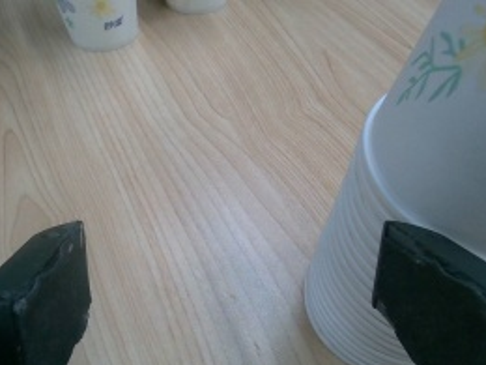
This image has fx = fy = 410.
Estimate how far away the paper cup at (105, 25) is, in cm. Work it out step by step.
True size ≈ 5.1 cm
Opposite edges: (66, 25), (137, 25)
Apparent size = 137 - 66 = 71 px
Depth = focal length * true size / apparent size = 410 * 5.1 / 71 = 29.5 cm
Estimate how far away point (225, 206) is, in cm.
22.0
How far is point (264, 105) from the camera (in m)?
0.264
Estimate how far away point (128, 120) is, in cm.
26.1
